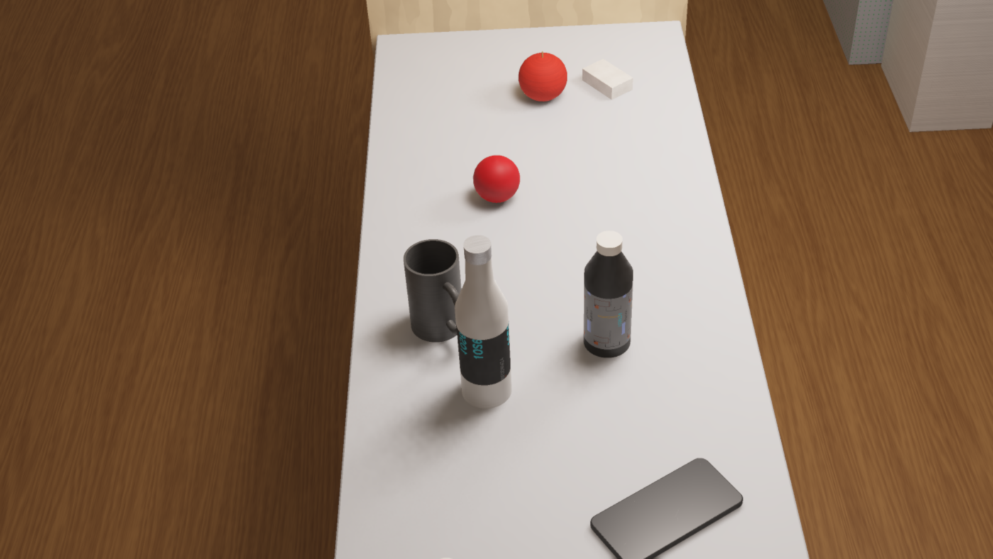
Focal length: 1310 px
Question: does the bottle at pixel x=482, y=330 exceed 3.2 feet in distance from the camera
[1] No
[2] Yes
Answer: 2

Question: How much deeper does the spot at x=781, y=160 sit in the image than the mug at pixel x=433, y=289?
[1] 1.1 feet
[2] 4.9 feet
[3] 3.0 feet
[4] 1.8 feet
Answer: 2

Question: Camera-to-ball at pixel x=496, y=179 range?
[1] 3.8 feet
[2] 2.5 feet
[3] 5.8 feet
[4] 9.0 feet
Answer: 3

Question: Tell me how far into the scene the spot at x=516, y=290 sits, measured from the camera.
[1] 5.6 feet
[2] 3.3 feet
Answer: 1

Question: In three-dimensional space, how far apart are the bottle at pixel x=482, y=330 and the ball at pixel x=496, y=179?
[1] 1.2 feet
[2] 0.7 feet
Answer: 1

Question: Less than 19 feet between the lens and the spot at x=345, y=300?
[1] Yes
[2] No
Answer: 1

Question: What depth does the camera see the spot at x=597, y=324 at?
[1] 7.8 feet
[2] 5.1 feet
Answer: 2

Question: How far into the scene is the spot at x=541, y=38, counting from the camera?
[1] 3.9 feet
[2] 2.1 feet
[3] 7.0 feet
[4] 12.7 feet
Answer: 3

